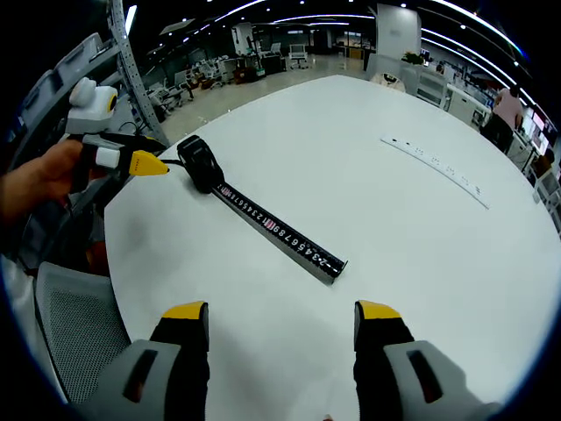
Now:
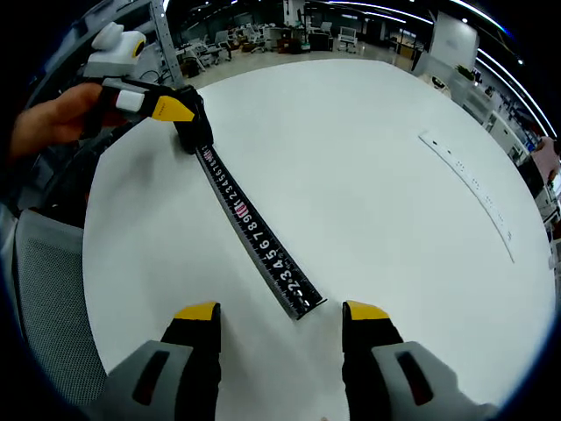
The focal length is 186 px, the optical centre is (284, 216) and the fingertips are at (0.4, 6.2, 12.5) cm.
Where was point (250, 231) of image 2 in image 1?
[282, 237]
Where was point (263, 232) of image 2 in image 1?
[292, 235]
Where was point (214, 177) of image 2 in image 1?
[238, 207]
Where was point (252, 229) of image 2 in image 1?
[282, 235]
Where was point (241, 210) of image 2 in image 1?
[270, 225]
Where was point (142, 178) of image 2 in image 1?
[160, 220]
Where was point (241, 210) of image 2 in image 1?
[269, 224]
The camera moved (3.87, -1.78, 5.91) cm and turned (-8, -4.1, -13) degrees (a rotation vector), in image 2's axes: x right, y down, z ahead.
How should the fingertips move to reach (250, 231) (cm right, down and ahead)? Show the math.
Match in image 1: (282, 237)
Lens distortion: small
Corrected for the turn = (282, 237) rotated by (8, 4.1, 13) degrees = (293, 212)
Disparity in x = 293 - 250 = 43 px
Pixels from centre = 293 - 284 = 9 px
Depth = (focal length × move right - pixels from centre × move ahead) / disparity = (186 × 3.87 - 9 × 5.91) / 43 = (719.82 - 53.19) / 43 = 666.63 / 43 = 15.5 cm
Right of the camera = (x - centre x) × depth / focal length = (250 - 284) × 15.5 / 186 = -2.8 cm
Down from the camera = (y - centre y) × depth / focal length = (231 - 216) × 15.5 / 186 = 1.2 cm
Offset = (right, down, depth) - fingertips = (-2.8, 1.2, 15.5) - (0.4, 6.2, 12.5) = (-3.2, -5.0, 3.0) cm
Would closing now pinch that exact spot? no
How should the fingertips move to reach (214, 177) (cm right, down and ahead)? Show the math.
Match in image 1: (238, 207)
Lens distortion: too large to triangulate
Depth by eye ≈ 19.3 cm
Right of the camera ≈ -7.7 cm
Down from the camera ≈ -4.3 cm
Offset = (right, down, depth) - fingertips = (-7.7, -4.3, 19.3) - (0.4, 6.2, 12.5) = (-8.1, -10.5, 6.8) cm
Would closing now pinch that exact spot? no
